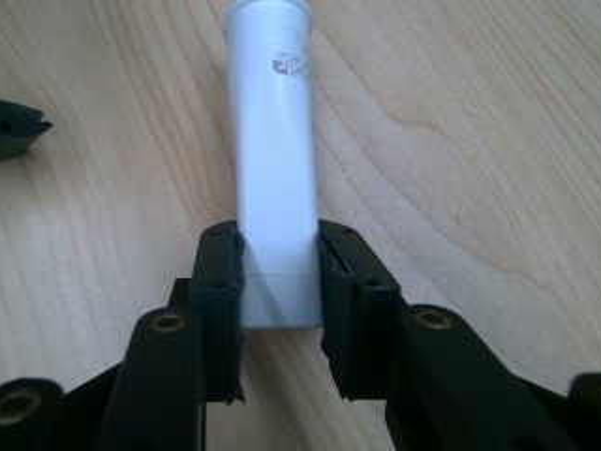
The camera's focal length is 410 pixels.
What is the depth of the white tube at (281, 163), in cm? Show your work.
Actual size: about 1.6 cm
Edge pixels: (236, 165), (311, 162)
Size in the image = sqrt((311 - 236)^2 + (165 - 162)^2) = 75 px
Depth = focal length * actual size / size in the image = 410 * 1.6 / 75 = 8.7 cm
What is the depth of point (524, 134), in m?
0.130
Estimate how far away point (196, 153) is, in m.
0.125
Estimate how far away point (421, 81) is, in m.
0.134
